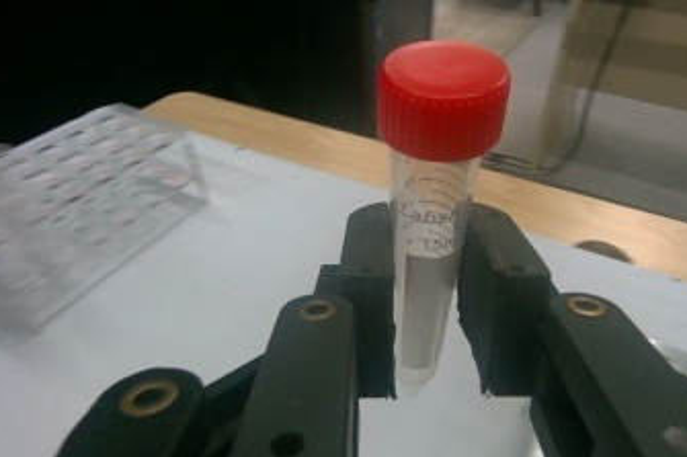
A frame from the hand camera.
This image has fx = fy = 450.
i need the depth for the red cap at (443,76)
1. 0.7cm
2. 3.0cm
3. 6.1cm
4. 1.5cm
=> 3. 6.1cm
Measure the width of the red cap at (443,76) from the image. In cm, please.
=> 1.8cm
